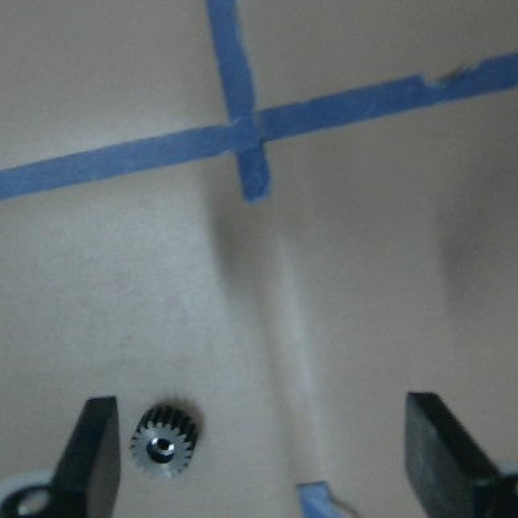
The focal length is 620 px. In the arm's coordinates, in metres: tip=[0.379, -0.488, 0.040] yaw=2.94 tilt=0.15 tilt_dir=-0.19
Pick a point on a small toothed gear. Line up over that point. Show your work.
Small toothed gear: at (165, 437)
Spot straight below the gripper: (270, 354)
Offset right in the picture ≈ -0.036 m
Offset up in the picture ≈ -0.029 m
Picture right, in the arm's axes = (cos(yaw), sin(yaw)) = (cos(2.94), sin(2.94)) = (-0.980, 0.200)
Picture up, in the arm's axes = (-sin(yaw), cos(yaw)) = (-0.200, -0.980)
Move = offset right × picture right + offset up × picture up = -0.036 × (-0.980, 0.200) + (-0.029) × (-0.200, -0.980) = (0.041, 0.021) m
Goal = tip + move = (0.379, -0.488) + (0.041, 0.021) = (0.420, -0.467) m
Distance to move = √(0.041² + 0.021²) = 0.046 m
Lined up already (within 0.02 m)? 0.046 ≥ 0.02, so no
